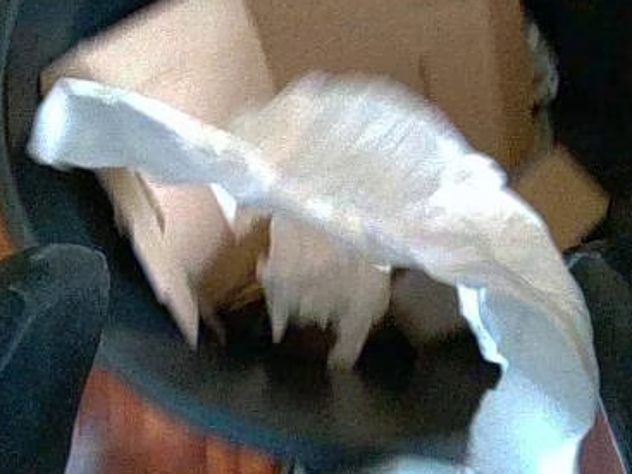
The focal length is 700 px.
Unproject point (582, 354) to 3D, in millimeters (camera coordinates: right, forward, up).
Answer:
(35, 93, -16)

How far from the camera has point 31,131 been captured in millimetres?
288

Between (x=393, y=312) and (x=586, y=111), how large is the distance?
0.514 feet

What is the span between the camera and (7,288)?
7.4 centimetres

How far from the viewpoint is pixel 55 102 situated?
286mm

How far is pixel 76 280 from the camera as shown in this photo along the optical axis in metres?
0.09

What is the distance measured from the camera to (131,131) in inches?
11.18

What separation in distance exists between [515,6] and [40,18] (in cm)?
23.0

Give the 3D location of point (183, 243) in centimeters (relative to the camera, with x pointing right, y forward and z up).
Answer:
(-7.3, 38.4, -0.4)

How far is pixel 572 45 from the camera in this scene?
1.212ft

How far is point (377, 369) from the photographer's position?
0.39m

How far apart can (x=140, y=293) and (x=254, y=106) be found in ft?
0.44

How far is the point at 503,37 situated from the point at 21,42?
0.757 feet

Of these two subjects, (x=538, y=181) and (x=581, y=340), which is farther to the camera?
(x=538, y=181)

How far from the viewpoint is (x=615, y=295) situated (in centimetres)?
8.8

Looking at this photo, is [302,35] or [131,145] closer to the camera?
[131,145]

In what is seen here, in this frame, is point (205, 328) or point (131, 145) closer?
point (131, 145)

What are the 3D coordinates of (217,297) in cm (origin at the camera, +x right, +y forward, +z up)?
(-5.8, 41.1, -3.6)

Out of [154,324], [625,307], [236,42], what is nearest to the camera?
[625,307]

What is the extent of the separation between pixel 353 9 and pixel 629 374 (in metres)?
0.31

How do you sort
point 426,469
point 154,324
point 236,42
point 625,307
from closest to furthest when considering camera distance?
1. point 625,307
2. point 426,469
3. point 154,324
4. point 236,42

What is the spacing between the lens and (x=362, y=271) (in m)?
0.41

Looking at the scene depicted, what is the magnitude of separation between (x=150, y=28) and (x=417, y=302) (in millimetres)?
206
